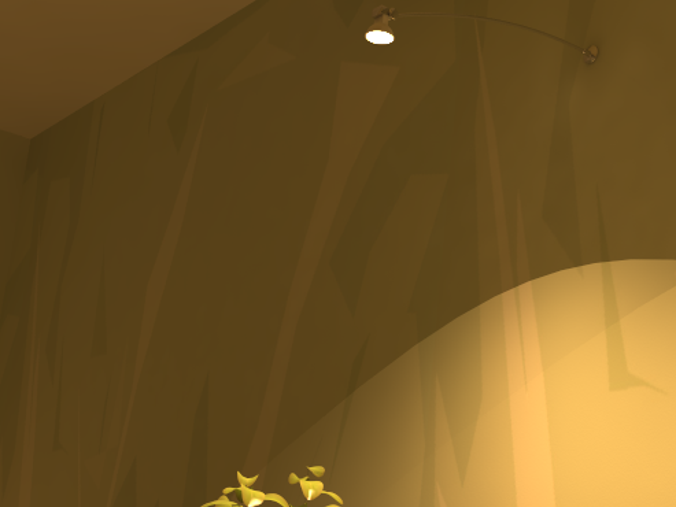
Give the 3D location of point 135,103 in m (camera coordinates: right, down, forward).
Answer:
(-0.68, -0.50, 4.15)

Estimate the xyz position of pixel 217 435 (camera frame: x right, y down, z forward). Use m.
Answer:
(-0.32, 0.48, 3.17)

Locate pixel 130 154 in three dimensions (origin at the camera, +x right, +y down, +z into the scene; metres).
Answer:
(-0.68, -0.32, 4.08)

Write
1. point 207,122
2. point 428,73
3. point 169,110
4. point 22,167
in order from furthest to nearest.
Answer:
point 22,167, point 169,110, point 207,122, point 428,73

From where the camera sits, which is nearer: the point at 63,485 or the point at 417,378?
the point at 417,378

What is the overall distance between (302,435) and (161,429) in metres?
0.72

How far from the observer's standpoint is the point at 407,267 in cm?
268

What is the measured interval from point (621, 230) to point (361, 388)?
775 millimetres

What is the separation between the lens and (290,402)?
2931 mm

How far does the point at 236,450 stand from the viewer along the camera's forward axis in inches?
121

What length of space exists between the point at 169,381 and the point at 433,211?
1153 millimetres

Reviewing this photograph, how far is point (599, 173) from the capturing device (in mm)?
2273

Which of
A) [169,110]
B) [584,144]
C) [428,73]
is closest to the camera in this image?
[584,144]

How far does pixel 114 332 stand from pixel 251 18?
1.06 m

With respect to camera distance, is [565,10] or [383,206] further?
[383,206]

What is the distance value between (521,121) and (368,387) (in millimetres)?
674

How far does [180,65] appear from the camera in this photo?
3932 mm

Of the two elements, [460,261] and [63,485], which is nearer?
[460,261]

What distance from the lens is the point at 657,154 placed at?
2.17m

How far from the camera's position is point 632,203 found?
2.19 m

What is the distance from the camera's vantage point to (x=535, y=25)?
8.33ft

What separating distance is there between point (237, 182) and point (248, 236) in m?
0.20

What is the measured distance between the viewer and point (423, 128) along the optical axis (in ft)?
9.09
